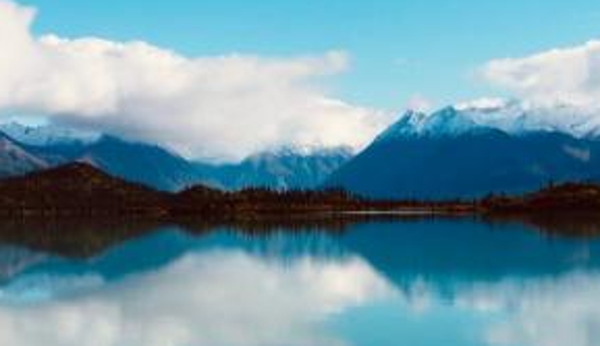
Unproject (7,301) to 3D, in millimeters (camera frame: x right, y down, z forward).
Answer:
(-23054, 10153, 73849)

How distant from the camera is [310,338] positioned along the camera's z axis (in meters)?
56.4

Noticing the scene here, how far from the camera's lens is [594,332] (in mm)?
56923

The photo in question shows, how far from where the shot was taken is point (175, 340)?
5464 centimetres

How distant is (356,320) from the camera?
64851mm

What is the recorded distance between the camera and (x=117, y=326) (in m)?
60.3

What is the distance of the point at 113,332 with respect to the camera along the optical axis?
57.7 m

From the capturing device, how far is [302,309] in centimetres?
7012

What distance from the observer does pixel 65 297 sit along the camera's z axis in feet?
249

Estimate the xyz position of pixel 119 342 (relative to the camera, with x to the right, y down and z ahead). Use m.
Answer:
(-10.39, 9.80, 53.84)

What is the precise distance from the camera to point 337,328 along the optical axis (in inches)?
2403
